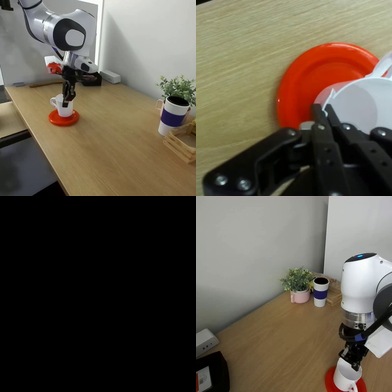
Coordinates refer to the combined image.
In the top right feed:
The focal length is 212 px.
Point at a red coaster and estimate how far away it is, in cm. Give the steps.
Pixel: (299, 83)
Edge pixels: (276, 110), (357, 46)
Size in pixels = √((357 - 276)² + (110 - 46)²) = 103 px
Actual size ≈ 11.5 cm
Depth = focal length · actual size / size in pixels = 212 · 11.5 / 103 = 23.7 cm
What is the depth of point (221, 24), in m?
0.231
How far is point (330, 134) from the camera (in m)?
0.120
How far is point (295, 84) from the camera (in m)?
0.236
